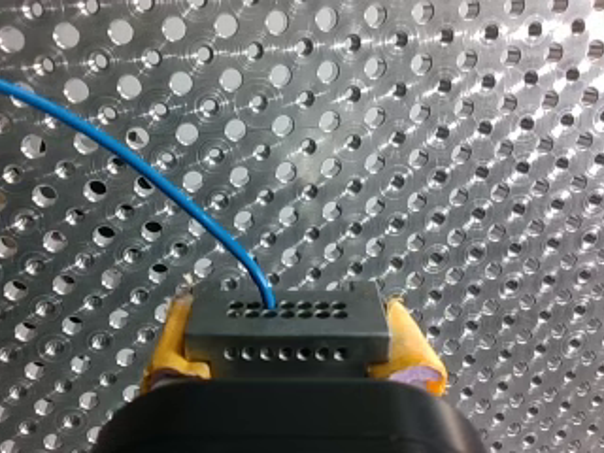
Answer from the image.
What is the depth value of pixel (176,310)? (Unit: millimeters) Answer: Estimated at 124 mm.
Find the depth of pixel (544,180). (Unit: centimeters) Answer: 28 cm from the camera.
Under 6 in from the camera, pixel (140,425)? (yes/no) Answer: yes
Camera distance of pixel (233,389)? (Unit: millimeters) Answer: I'd say 83 mm.
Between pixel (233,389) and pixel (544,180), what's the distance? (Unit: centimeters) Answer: The distance is about 23 cm.
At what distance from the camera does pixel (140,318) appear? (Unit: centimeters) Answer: 26 cm or so.
